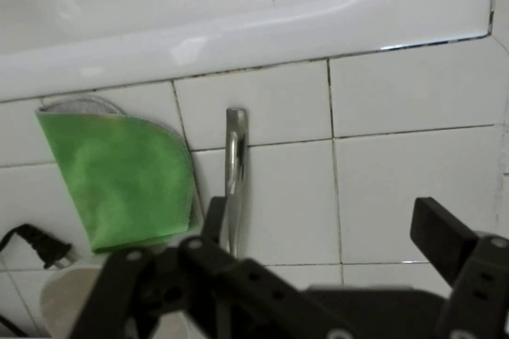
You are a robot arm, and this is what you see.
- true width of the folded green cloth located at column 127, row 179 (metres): 0.104
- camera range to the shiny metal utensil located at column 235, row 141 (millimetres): 257
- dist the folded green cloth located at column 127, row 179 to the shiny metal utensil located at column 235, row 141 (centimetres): 8.9
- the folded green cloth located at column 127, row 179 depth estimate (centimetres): 26.6
